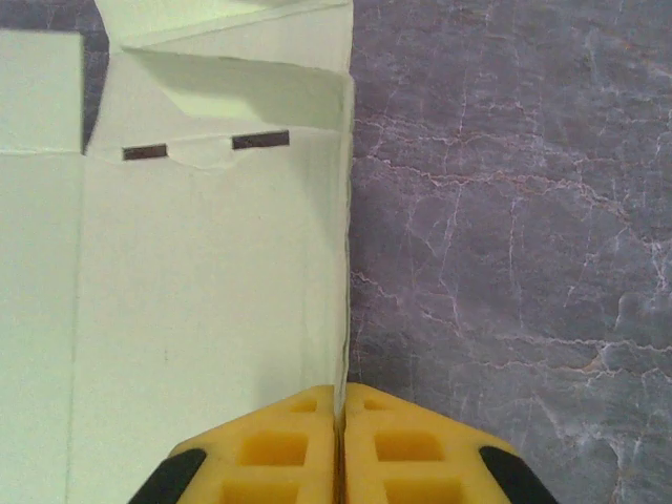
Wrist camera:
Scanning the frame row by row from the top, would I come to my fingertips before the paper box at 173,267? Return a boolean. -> False.
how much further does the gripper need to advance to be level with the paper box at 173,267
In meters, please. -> Close to 0.057 meters.
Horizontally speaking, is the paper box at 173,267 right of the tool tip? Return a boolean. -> false
